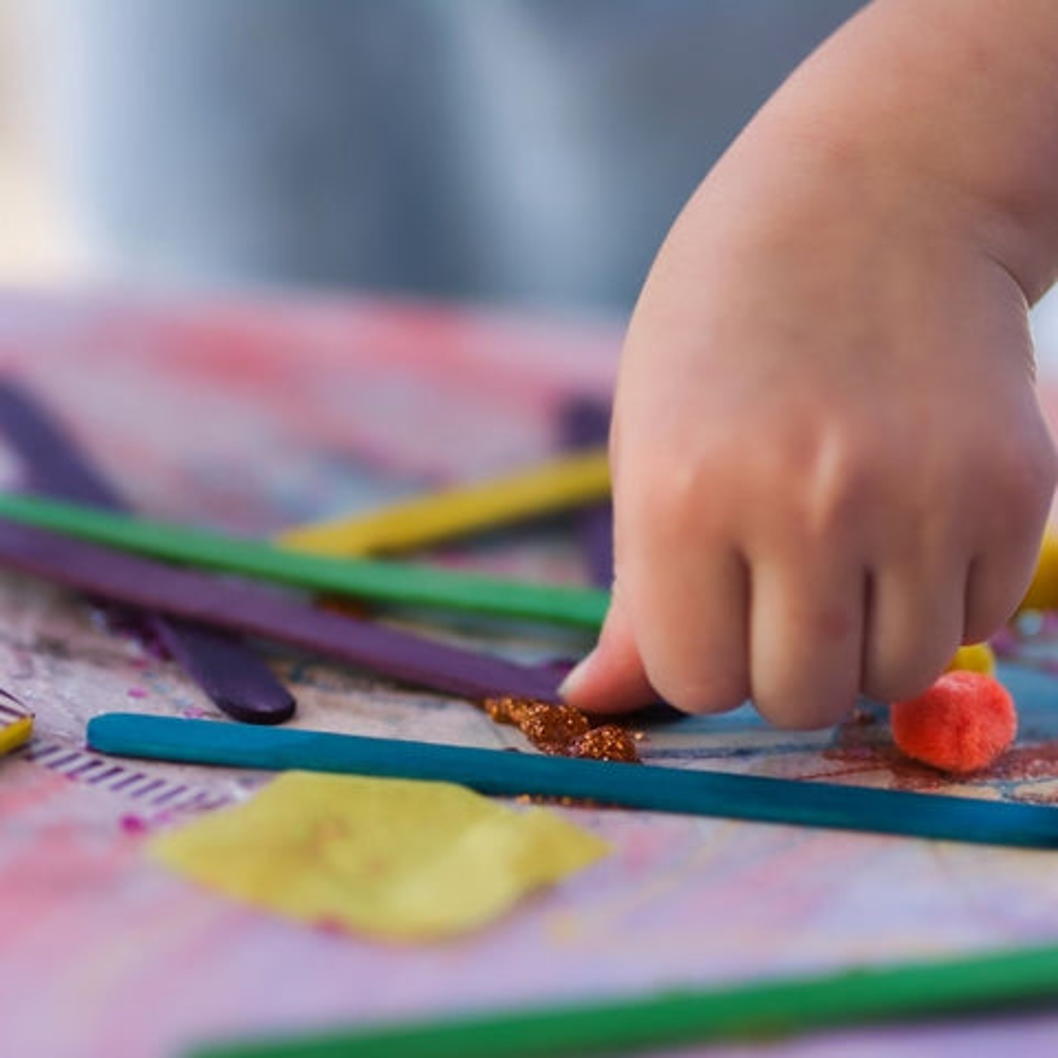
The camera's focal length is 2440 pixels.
[request] Let me know the depth of the red pom pom @ 957,721. Tell me briefly.
[reply] Depth: 25.8 cm.
[request] Which lies at the greater depth: the surface at 164,865 or the yellow craft stick @ 459,508? Tell me briefly.
[reply] The yellow craft stick @ 459,508, by depth.
[request] Estimate the camera's range to the surface at 525,823. Tell me briefly.
[reply] About 23.7 cm from the camera.
[request] How far from the camera would you say the surface at 157,133 is? Tell me briefly.
[reply] Roughly 50.5 cm.
[request] Tell me how far into the scene the surface at 389,715 sits, measured from the camera. Tell me briefly.
[reply] About 26.9 cm from the camera.
